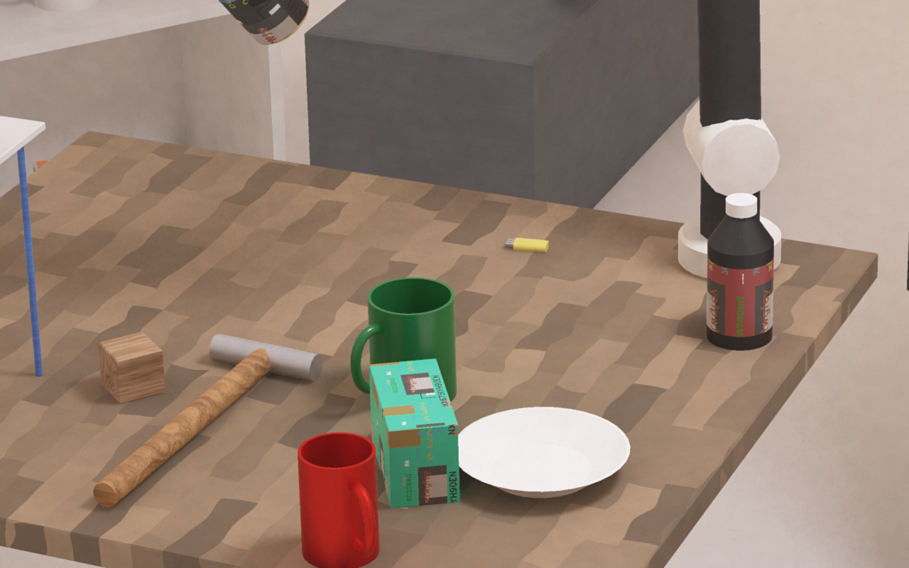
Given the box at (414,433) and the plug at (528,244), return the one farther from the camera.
plug
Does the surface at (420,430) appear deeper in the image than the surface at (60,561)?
no
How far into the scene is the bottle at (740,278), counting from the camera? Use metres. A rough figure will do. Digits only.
3.3
